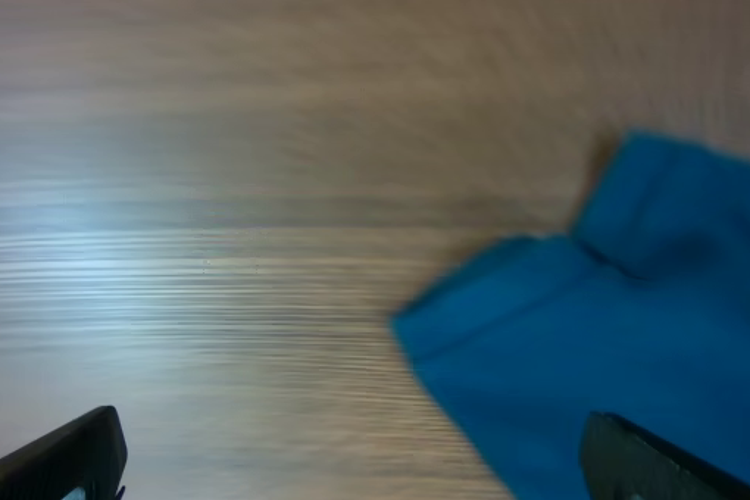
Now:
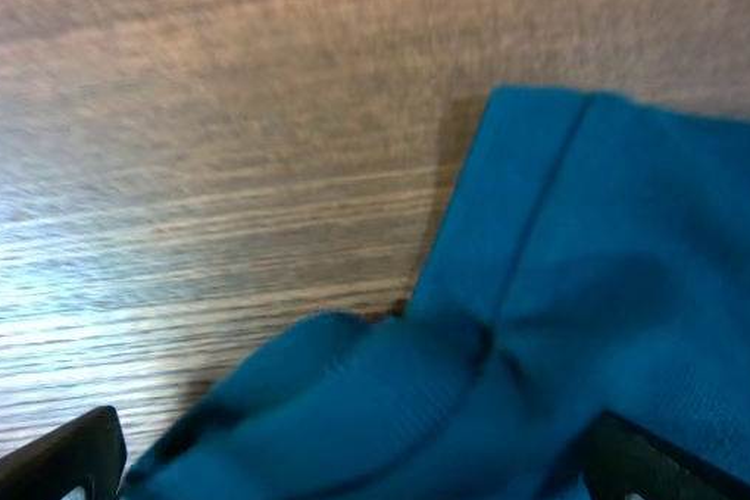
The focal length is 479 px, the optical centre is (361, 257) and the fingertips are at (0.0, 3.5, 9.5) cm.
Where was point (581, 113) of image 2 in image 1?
[677, 155]
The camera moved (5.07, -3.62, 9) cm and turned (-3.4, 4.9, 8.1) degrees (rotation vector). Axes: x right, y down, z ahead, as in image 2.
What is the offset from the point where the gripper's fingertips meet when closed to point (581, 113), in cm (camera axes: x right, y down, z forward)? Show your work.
Same point in image 1: (677, 155)
Lens distortion: small, but the point shifts too little to triangulate reliably
Depth ≈ 10.5 cm
Right of the camera = (x - centre x) · depth / focal length = (581 - 361) · 10.5 / 479 = 4.8 cm
Down from the camera = (y - centre y) · depth / focal length = (113 - 257) · 10.5 / 479 = -3.2 cm
From the fingertips = (right, down, depth) - fingertips = (4.8, -3.2, 10.5) - (0.0, 3.5, 9.5) = (4.8, -6.7, 1.0) cm
Would the fingertips close on that exact spot? no
